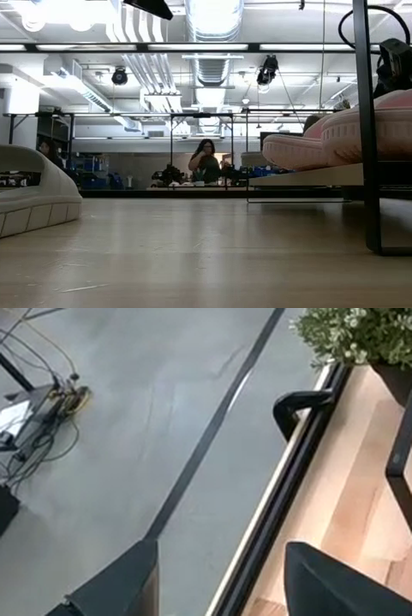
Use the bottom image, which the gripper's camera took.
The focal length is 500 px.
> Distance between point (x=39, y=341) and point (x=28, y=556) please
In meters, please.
2.36
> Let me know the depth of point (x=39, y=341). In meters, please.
4.09
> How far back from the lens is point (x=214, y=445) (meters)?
2.12
